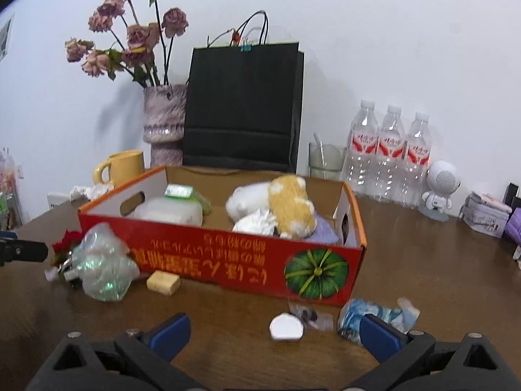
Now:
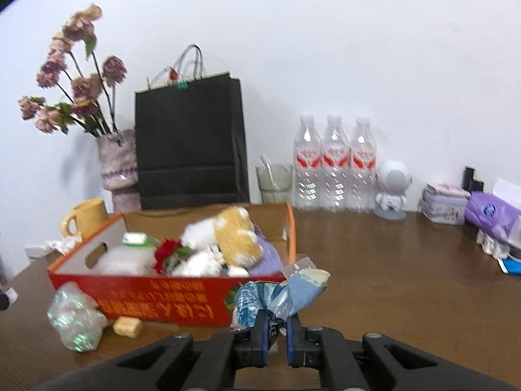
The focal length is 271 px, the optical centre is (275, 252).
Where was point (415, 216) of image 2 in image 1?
[455, 221]
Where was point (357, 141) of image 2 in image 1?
[413, 136]
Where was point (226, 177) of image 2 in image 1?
[279, 147]
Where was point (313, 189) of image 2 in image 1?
[362, 175]
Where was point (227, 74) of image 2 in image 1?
[296, 44]
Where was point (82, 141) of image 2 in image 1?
[126, 92]
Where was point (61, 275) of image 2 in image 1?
[93, 215]
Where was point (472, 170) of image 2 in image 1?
[516, 187]
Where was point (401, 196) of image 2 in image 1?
[447, 198]
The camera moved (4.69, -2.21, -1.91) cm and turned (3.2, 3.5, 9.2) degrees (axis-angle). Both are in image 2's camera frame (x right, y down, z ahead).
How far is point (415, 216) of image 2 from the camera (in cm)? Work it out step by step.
In image 1: (455, 221)
Lens distortion: too large to triangulate
Estimated depth ≈ 58.7 cm
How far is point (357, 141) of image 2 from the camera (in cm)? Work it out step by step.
In image 1: (413, 136)
Lens distortion: too large to triangulate
Estimated depth ≈ 54.1 cm
